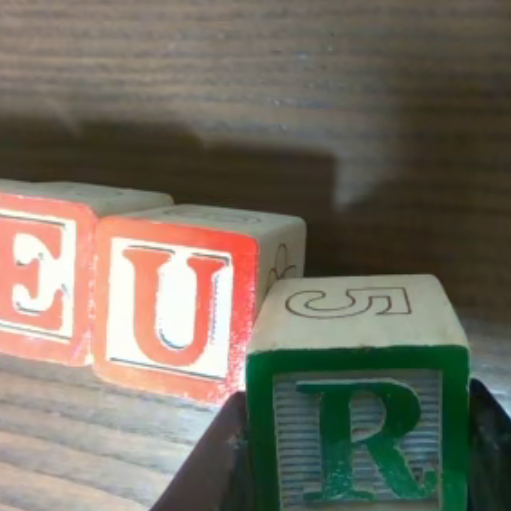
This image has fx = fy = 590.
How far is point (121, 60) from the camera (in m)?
0.129
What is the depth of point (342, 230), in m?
0.123
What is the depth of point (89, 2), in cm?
12.9
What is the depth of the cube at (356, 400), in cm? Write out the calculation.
True span ≈ 2.9 cm
Endpoints: (248, 404), (466, 396)
Span in the image = √((466 − 248)² + (404 − 396)²) = 218 px
Distance from the camera = focal length × true span / span in the image = 590 × 2.9 / 218 = 7.8 cm
